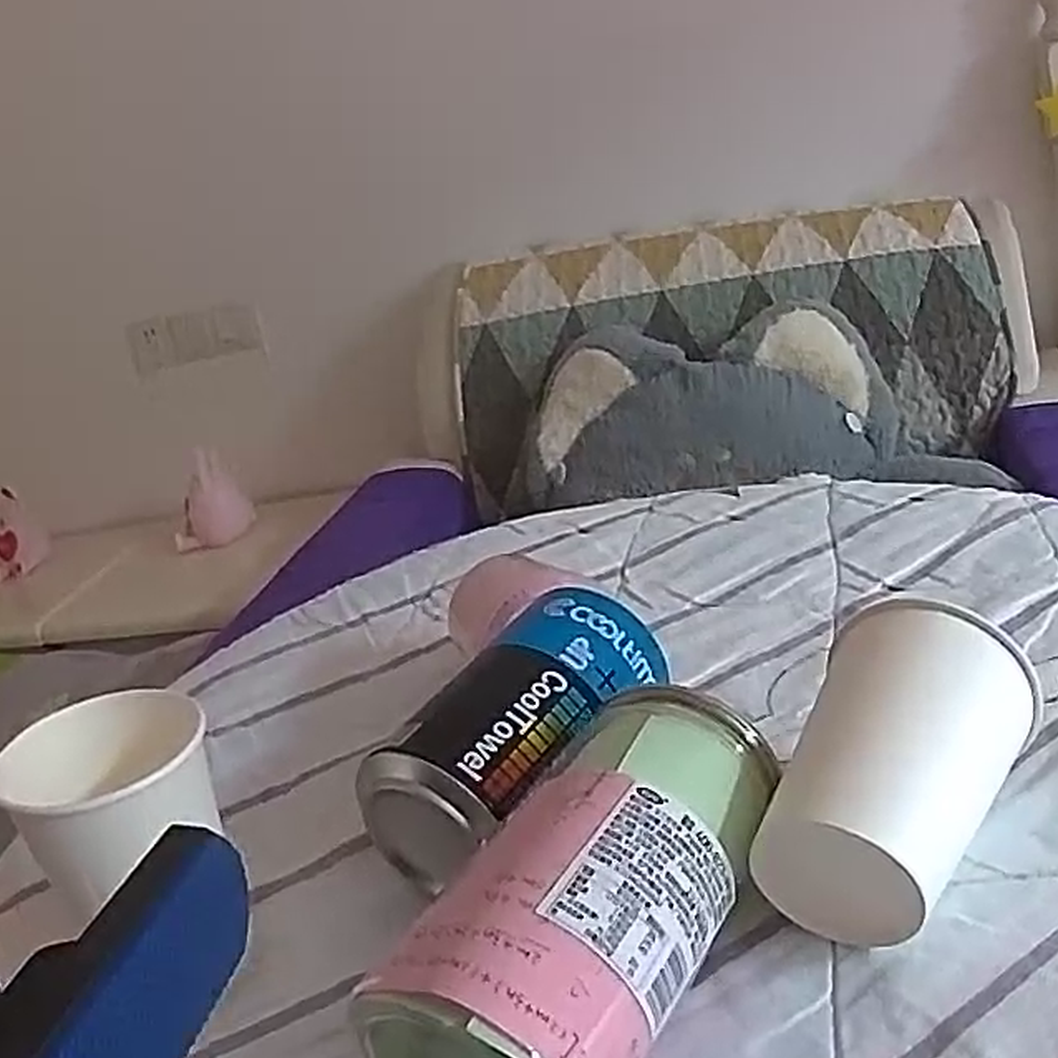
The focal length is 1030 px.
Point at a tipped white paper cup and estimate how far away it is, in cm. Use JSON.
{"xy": [896, 763], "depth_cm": 27.0}
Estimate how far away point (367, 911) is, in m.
0.323
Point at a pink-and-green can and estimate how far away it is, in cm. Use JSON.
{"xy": [562, 932], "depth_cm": 22.4}
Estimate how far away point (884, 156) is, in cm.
127.5
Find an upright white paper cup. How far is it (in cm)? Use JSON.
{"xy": [106, 800], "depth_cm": 24.9}
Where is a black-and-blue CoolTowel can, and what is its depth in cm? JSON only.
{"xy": [521, 722], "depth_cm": 32.6}
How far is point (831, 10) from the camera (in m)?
1.198
